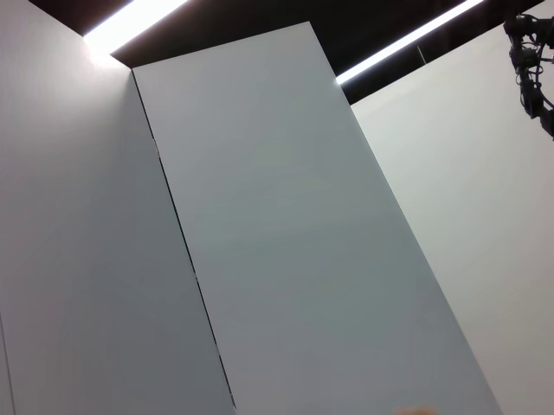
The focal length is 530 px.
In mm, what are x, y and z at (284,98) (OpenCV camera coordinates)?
(28, -239, 1126)

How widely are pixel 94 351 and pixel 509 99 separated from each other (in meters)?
2.240

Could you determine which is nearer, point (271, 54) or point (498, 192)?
point (271, 54)

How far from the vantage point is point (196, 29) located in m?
3.042

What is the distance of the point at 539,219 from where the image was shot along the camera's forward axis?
2.157 m

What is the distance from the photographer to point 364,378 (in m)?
0.918

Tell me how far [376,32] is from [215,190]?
9.029ft

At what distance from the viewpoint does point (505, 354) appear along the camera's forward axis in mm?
2102

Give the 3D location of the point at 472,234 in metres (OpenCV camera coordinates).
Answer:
(0.873, 0.109, 2.309)

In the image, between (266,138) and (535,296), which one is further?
(535,296)

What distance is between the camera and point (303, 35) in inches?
46.56

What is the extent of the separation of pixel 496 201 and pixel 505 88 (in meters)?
0.536

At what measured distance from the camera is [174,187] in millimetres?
1071

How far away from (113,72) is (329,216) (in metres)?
0.534

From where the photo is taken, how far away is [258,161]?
3.532 ft

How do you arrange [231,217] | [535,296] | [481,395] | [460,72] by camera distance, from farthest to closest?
[460,72] → [535,296] → [231,217] → [481,395]

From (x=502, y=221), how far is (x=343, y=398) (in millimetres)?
1610

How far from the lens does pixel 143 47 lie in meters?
3.041

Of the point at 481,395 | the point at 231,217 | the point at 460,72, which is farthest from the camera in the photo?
the point at 460,72

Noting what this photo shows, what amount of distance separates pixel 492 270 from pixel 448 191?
41.4cm

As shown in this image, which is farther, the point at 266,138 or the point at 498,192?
the point at 498,192

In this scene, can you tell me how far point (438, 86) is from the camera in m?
2.627

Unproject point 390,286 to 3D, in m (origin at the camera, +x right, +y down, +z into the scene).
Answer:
(0.220, 0.142, 0.971)
